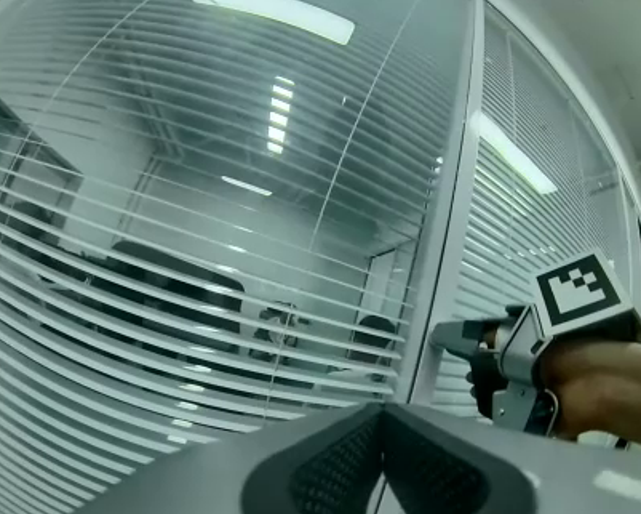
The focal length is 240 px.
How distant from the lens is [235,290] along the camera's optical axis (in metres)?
0.25

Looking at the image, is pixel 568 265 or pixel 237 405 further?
pixel 237 405

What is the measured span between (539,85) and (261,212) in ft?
3.26

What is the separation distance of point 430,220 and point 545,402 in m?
0.27

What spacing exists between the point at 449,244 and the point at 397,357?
0.17m

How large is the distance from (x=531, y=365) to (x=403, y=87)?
434 millimetres

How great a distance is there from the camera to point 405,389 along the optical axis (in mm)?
254

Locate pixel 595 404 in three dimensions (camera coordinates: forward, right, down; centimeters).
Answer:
(6.6, 15.7, 8.5)

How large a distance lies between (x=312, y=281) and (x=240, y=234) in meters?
0.09

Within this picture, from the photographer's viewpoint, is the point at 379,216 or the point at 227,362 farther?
the point at 379,216

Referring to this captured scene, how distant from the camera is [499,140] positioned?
15.77 inches

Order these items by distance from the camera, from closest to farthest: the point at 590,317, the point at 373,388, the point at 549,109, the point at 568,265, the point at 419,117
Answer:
the point at 590,317 → the point at 568,265 → the point at 373,388 → the point at 419,117 → the point at 549,109

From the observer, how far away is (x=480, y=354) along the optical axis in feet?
0.55

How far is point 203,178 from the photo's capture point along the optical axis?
265mm

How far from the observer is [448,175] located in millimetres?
327

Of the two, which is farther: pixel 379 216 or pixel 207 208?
pixel 379 216

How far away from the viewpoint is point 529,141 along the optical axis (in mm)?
438

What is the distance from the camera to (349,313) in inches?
10.92

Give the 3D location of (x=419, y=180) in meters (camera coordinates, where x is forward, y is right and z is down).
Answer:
(0.328, 0.139, -0.116)

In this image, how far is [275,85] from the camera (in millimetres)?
301

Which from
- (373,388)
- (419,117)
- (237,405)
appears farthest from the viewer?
(419,117)

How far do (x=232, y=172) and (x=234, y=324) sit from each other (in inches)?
6.47

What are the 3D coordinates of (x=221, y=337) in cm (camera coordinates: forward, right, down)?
(24.0, -10.4, 7.8)
